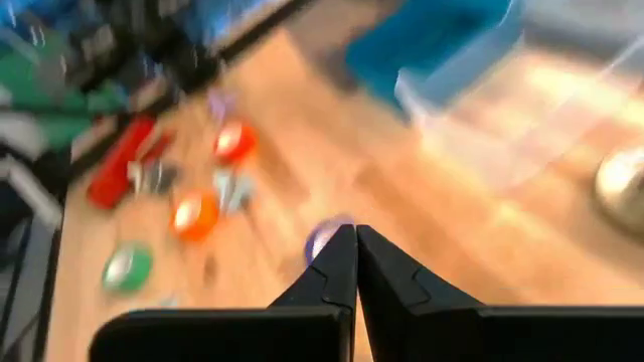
Can you tell how far the surface at column 507, row 220 is from the camera?
Answer: approx. 11.1 inches
How far is the surface at column 87, row 286 away from the surface at column 507, row 220?
Answer: approx. 21.9 inches
what is distance of the surface at column 419, row 214 to the camera
Answer: approx. 12.6 inches
What's the camera's distance to the surface at column 407, row 36?
Answer: approx. 17.5 inches
